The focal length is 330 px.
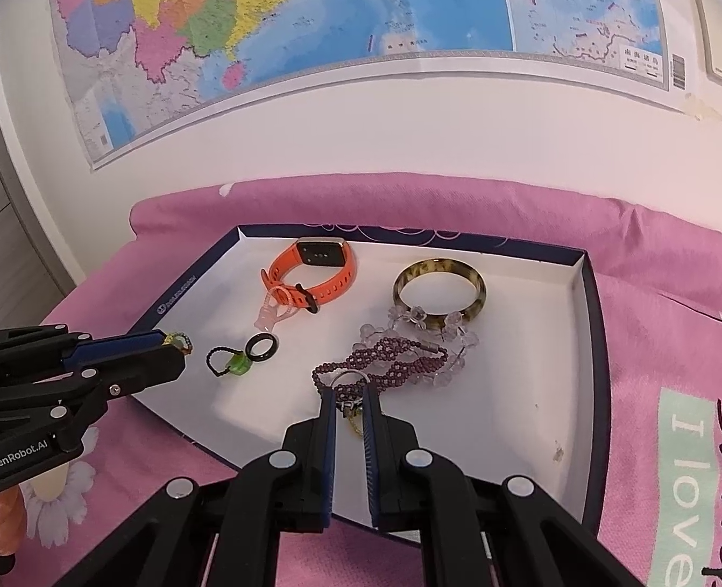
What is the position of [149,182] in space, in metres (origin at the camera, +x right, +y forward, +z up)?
(-0.360, 0.462, 0.198)

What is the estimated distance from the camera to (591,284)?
163 millimetres

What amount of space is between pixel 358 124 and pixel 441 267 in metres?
0.160

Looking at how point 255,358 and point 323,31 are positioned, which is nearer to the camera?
point 255,358

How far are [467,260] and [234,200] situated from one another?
0.289m

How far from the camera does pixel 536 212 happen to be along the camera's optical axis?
0.784 feet

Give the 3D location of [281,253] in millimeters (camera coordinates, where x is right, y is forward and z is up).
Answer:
(-70, 285, 36)

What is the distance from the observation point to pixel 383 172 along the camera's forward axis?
0.304 m

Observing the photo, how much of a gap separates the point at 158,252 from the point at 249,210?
0.150m

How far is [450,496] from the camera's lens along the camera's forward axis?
6.2cm

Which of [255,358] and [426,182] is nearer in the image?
[255,358]

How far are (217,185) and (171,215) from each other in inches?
4.36

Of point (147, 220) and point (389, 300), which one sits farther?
point (147, 220)

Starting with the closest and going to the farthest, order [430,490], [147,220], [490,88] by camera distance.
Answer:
[430,490] < [490,88] < [147,220]

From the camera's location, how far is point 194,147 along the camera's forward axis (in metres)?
0.374

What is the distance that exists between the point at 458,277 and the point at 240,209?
0.276 m

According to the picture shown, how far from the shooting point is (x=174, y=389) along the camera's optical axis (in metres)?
0.194

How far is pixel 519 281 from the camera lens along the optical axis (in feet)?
0.688

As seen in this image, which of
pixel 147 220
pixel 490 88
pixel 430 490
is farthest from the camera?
pixel 147 220

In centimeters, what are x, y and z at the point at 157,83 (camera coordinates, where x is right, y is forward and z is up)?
(-27.0, 32.0, 29.4)

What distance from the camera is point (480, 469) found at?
128 millimetres

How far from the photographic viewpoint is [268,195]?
352 millimetres

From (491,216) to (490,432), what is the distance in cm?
18.2
